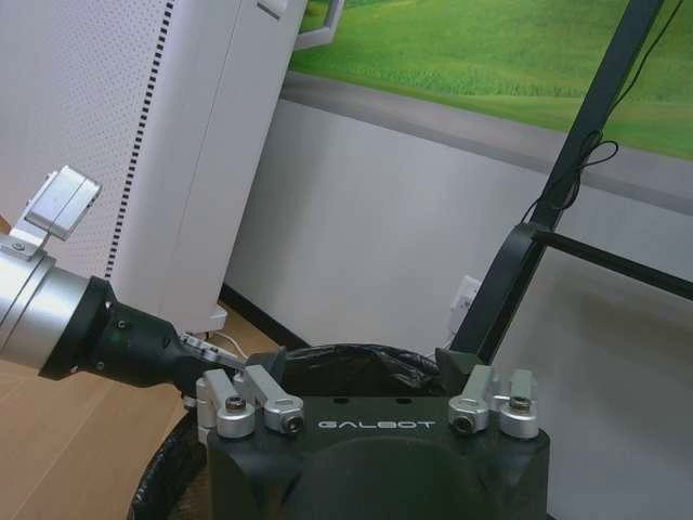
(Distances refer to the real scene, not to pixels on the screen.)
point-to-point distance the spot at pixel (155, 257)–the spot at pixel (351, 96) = 0.649 m
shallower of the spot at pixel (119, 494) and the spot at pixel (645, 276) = the spot at pixel (645, 276)
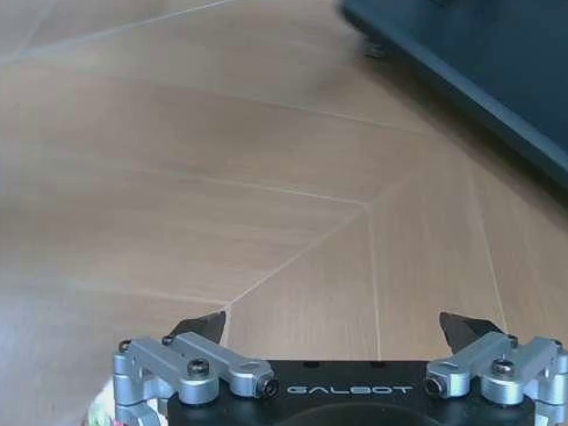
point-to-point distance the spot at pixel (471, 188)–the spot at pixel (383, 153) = 0.105 m
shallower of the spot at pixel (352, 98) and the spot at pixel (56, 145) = the spot at pixel (56, 145)
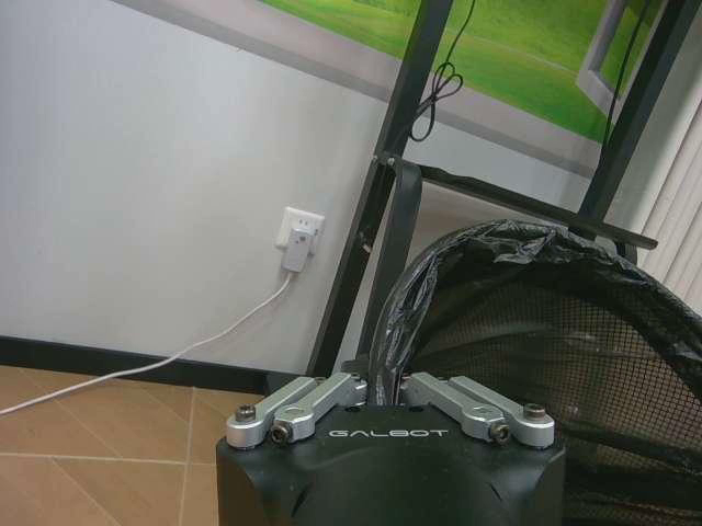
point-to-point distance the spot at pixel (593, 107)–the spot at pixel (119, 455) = 1.199 m
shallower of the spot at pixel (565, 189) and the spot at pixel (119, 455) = the spot at pixel (119, 455)
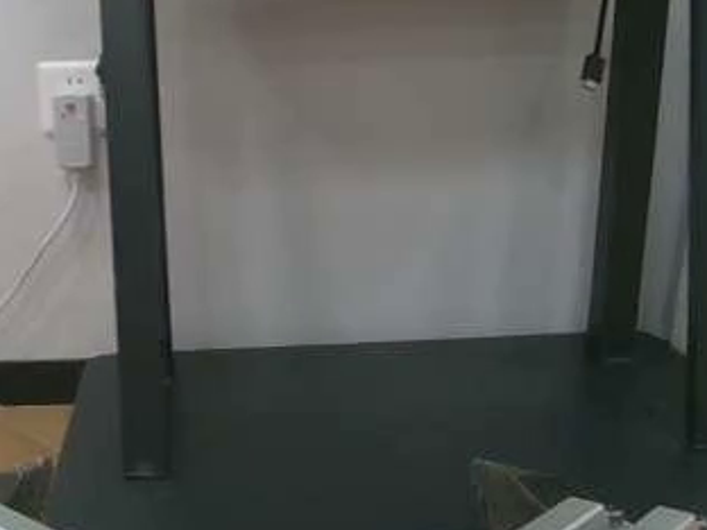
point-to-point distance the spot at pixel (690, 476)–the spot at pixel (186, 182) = 0.609 m
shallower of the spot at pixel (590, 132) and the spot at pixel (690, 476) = the spot at pixel (690, 476)
